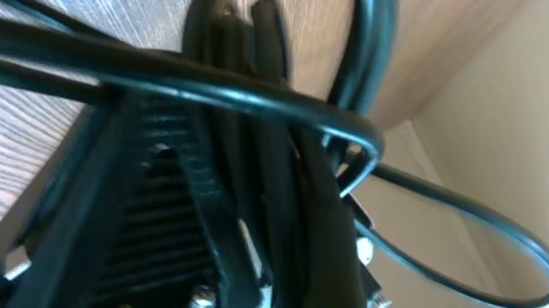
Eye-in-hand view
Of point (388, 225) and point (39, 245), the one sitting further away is point (388, 225).
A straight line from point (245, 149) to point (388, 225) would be 87.5cm long.
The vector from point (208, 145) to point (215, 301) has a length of 4.4cm.
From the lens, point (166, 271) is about 11.5cm away.
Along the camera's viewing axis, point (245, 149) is 10.5cm out.
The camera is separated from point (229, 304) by 12.1cm.
